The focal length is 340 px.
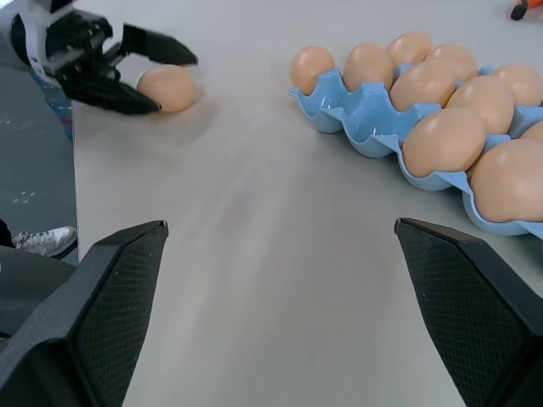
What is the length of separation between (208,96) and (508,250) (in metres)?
0.27

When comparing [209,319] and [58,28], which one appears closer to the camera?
[209,319]

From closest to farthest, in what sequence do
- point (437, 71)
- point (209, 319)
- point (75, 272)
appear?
point (75, 272) < point (209, 319) < point (437, 71)

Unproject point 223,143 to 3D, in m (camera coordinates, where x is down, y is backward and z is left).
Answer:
(-0.047, -0.277, 0.036)

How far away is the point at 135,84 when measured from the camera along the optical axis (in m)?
0.34

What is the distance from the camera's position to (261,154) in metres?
0.26

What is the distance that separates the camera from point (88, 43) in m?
0.28

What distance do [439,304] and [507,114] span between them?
207 millimetres

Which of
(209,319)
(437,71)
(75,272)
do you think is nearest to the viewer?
(75,272)

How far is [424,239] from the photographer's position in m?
0.09

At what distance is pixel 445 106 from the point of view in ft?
0.81

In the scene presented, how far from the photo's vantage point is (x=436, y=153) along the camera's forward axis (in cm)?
20.5

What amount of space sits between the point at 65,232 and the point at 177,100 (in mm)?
916

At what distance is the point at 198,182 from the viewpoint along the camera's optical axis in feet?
0.81

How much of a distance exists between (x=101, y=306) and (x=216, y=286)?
0.13m

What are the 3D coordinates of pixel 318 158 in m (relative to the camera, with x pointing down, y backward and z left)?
(-0.033, -0.258, -0.040)

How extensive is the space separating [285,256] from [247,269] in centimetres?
2.4

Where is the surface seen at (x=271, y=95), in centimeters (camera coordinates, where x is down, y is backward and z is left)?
(-10.1, -32.2, -0.4)

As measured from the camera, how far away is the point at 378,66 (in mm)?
275

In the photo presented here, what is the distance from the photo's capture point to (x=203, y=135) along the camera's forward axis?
0.940 ft

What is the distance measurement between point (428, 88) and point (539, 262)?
0.14m

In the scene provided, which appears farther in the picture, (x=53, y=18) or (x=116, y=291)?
(x=53, y=18)

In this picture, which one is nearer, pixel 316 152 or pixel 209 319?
pixel 209 319
